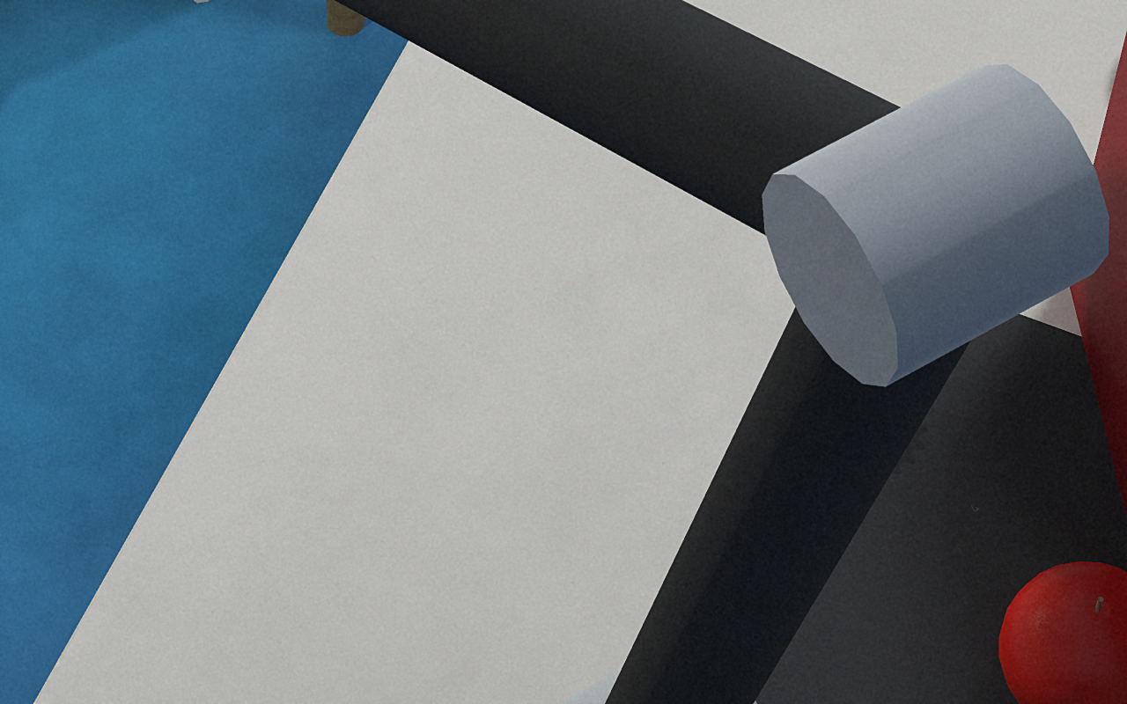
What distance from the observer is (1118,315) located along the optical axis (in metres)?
1.827

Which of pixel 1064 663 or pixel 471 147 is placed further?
pixel 471 147

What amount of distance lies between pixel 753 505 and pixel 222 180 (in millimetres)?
1527

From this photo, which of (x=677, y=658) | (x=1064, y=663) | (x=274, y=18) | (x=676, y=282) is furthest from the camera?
(x=274, y=18)

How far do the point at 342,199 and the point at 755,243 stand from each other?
0.206m

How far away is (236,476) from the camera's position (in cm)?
185.3

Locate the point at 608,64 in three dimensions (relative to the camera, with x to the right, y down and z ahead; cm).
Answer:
(1.4, -9.1, 123.5)

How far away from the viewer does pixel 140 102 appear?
9.367ft

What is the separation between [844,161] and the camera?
1.137 metres

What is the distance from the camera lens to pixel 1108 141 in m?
1.810

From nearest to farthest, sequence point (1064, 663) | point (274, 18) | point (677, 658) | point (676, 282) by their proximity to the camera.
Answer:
point (677, 658)
point (1064, 663)
point (676, 282)
point (274, 18)

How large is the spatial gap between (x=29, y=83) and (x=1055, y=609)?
1.309 m

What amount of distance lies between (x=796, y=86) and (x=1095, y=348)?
720 millimetres

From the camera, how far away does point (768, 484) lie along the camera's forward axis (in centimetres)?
131.5

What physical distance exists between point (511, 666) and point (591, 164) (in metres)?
0.285

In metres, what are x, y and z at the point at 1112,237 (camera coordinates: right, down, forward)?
(0.256, -0.054, 1.823)

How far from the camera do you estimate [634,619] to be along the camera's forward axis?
5.965ft

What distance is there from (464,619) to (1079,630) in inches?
11.27

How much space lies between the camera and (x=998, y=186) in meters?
1.133

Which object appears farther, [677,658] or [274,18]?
[274,18]

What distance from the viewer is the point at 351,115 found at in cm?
285.4

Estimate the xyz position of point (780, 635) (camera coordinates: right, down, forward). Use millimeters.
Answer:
(80, 105, 1449)
